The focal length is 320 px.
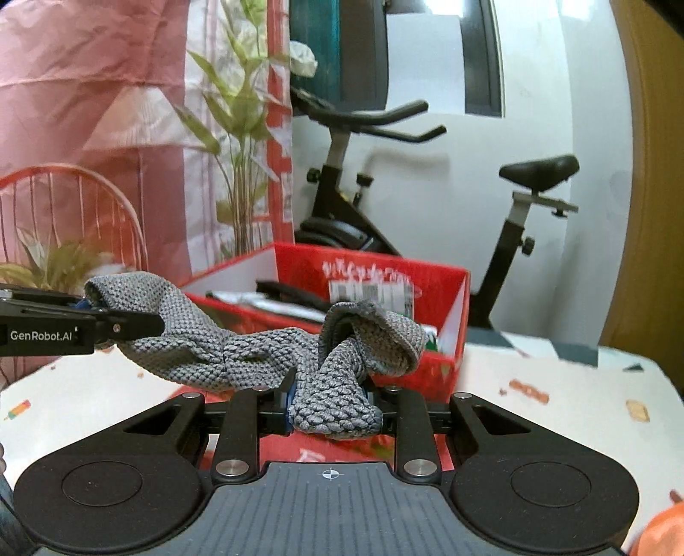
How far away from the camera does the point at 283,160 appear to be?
0.832m

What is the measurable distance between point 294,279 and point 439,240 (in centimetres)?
79.4

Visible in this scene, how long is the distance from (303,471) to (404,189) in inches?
46.52

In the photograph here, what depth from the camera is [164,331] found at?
160 mm

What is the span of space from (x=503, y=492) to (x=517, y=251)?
3.882 ft

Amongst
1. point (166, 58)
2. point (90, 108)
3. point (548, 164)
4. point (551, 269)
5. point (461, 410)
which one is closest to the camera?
point (461, 410)

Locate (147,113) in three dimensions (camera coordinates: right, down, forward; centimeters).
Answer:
(-32.8, -33.4, 44.0)

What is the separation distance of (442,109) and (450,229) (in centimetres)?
50.1

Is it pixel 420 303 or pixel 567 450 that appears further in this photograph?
pixel 420 303

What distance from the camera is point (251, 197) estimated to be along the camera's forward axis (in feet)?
2.498

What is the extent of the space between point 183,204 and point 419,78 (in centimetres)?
107.9

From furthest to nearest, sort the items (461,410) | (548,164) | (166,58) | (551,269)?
(551,269), (548,164), (166,58), (461,410)

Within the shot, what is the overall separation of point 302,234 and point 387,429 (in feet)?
3.197

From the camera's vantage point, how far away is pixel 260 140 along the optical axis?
2.406 feet

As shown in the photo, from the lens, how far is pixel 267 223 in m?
0.836

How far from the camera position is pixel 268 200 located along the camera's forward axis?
0.817 m

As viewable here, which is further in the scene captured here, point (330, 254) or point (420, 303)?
point (330, 254)

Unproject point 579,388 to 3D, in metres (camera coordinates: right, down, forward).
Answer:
(0.345, 0.125, 0.326)

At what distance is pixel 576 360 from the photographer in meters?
0.391

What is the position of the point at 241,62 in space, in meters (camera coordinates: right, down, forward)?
(-0.209, -0.568, 0.595)

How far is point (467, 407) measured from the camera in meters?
0.088

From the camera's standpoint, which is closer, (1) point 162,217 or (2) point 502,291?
(1) point 162,217

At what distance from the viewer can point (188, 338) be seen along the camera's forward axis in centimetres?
16.8
